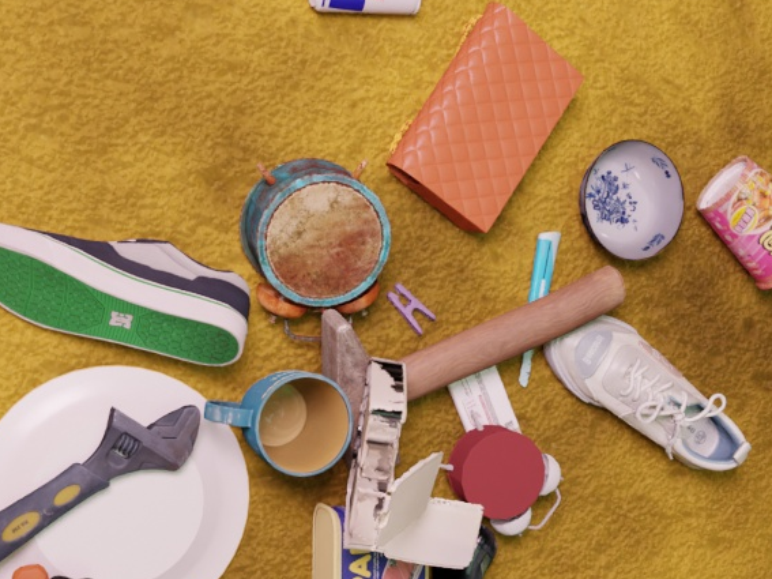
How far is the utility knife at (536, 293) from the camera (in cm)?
120.0
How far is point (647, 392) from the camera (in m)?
1.18
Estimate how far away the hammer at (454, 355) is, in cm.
112.7
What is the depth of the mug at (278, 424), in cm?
105.1
